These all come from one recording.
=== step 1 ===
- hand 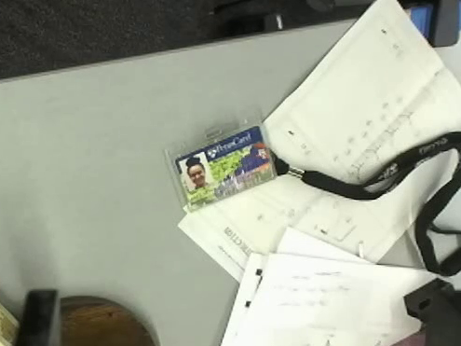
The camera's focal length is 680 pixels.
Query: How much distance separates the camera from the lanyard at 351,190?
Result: Approx. 69.5 centimetres
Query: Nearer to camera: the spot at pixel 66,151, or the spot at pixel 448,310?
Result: The spot at pixel 448,310
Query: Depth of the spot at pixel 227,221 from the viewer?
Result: Approx. 67.1 centimetres
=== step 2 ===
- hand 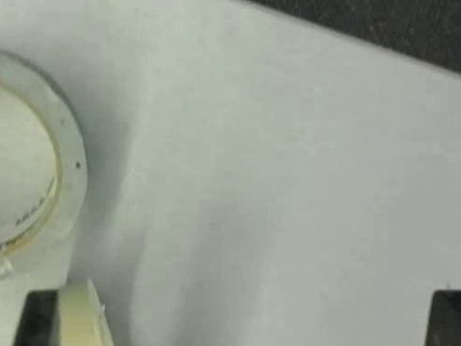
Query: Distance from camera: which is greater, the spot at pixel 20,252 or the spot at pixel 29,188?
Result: The spot at pixel 29,188
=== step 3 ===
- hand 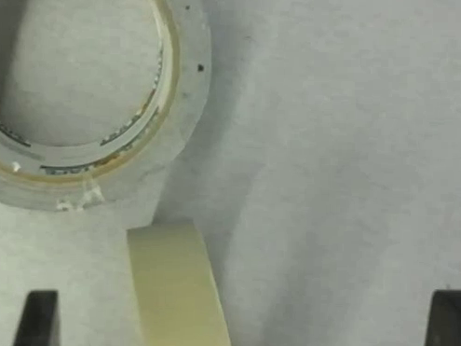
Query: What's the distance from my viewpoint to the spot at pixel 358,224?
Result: Approx. 29.2 centimetres
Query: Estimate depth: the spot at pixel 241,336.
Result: Approx. 29.8 centimetres
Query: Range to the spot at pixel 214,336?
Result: Approx. 17.1 centimetres
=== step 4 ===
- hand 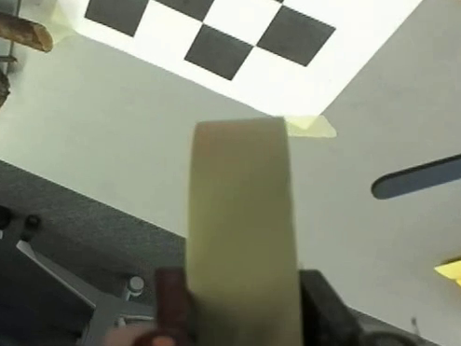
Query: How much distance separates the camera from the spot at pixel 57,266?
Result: Approx. 218.6 centimetres
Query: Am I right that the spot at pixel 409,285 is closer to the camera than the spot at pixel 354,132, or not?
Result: Nope
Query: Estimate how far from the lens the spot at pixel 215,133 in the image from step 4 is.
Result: Approx. 18.9 centimetres
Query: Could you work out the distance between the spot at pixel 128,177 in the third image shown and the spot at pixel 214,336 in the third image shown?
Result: Approx. 7.2 centimetres
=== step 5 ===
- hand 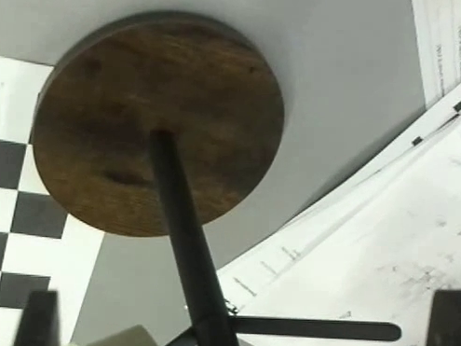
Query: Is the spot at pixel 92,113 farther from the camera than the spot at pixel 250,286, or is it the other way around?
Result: The spot at pixel 250,286
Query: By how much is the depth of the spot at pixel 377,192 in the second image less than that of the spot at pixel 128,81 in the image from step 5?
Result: 6.9 centimetres
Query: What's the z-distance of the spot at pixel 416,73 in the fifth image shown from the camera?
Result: Approx. 48.3 centimetres
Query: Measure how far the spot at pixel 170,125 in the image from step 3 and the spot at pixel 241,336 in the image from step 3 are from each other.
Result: Approx. 11.8 centimetres
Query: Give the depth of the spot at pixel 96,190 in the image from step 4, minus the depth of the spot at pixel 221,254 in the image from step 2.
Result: 33.8 centimetres
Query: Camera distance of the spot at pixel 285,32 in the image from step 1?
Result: Approx. 65.0 centimetres
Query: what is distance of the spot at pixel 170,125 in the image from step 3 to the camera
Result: Approx. 22.0 centimetres
